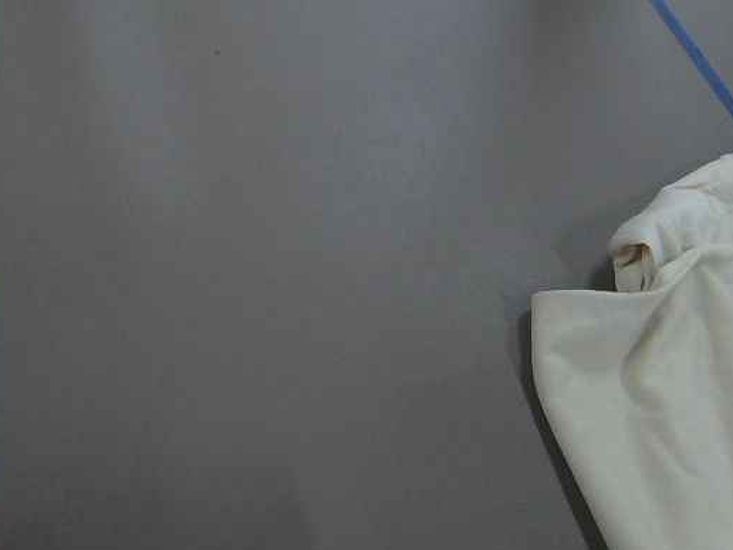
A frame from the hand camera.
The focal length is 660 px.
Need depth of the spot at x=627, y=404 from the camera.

274 millimeters.

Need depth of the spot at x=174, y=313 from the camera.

271 millimeters.

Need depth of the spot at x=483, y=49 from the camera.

368 millimeters.

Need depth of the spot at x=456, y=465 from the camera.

255 millimeters.

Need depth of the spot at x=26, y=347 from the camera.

257 millimeters.

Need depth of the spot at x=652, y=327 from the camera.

293 millimeters.

